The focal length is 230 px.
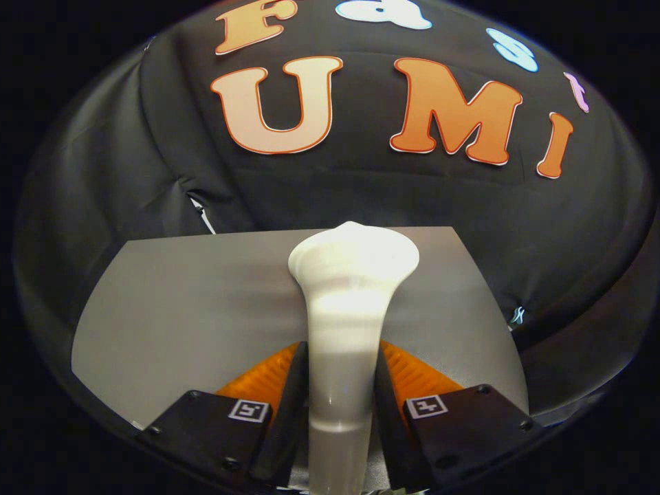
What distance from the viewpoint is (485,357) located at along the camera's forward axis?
0.13m

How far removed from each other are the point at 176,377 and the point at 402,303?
218 mm

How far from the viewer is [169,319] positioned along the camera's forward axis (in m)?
0.17

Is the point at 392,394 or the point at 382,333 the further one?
the point at 382,333

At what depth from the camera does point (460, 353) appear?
138 millimetres

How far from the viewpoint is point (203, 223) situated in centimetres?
80.7

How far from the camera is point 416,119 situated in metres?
0.44

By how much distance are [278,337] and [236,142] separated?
0.63 m

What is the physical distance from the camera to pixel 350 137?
50.6 centimetres

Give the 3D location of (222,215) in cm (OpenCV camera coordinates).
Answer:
(-41.3, -14.4, 79.0)

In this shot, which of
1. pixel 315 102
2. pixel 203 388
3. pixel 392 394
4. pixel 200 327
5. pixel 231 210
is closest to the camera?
pixel 392 394

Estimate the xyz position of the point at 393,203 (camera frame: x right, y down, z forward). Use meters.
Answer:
(0.182, -0.148, 0.620)

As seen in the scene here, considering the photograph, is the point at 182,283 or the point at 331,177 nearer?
the point at 182,283

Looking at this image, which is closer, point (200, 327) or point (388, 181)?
point (200, 327)

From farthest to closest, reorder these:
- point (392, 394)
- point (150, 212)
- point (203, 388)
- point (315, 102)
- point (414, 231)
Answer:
point (150, 212) > point (315, 102) > point (414, 231) > point (203, 388) > point (392, 394)

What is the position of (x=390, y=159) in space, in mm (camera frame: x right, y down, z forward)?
(154, -265, 531)

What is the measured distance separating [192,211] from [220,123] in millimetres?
405

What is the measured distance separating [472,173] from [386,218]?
0.31 m

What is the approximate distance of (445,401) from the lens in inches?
2.24

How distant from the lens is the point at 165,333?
0.526 ft

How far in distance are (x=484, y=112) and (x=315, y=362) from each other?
678 mm

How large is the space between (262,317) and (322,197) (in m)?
0.53

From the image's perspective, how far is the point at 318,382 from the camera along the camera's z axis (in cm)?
10.8
